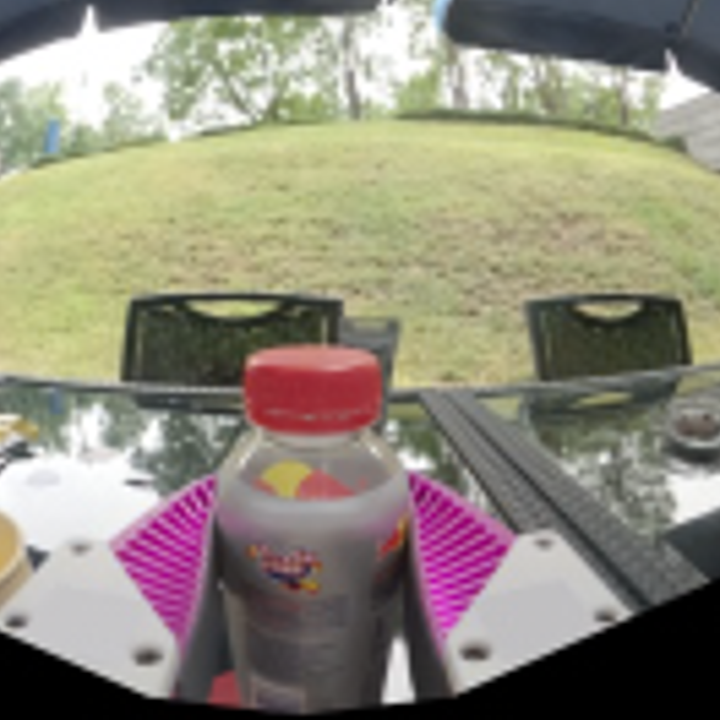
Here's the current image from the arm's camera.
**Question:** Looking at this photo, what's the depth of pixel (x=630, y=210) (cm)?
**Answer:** 406 cm

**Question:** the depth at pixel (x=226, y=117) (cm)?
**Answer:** 437 cm

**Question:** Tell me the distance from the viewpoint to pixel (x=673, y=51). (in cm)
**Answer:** 153 cm

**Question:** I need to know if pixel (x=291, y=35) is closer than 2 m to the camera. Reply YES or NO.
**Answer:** NO

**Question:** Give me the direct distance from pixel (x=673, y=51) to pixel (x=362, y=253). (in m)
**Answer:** 2.64 m

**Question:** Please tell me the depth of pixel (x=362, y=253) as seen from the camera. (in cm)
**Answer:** 357 cm

